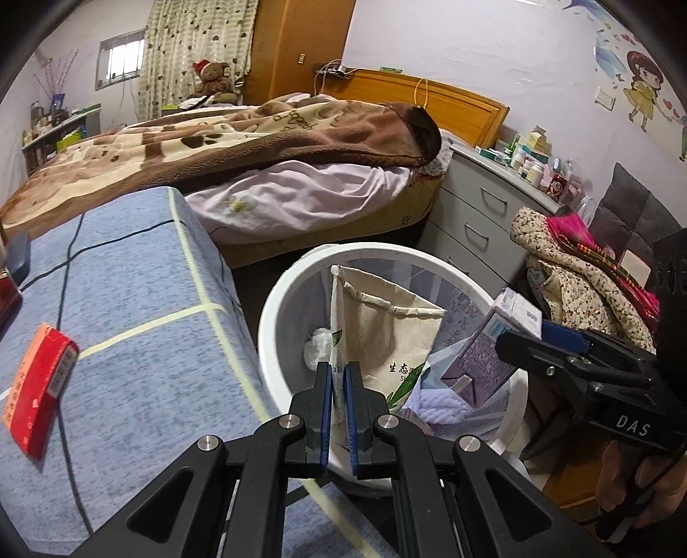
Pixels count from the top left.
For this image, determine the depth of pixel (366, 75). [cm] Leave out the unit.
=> 124.7
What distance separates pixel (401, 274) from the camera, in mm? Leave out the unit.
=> 301
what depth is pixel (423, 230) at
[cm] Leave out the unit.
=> 94.1
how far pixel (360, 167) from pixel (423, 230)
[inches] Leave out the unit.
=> 15.8
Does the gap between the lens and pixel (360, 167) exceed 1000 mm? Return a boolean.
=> false
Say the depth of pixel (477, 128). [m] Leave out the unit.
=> 0.876
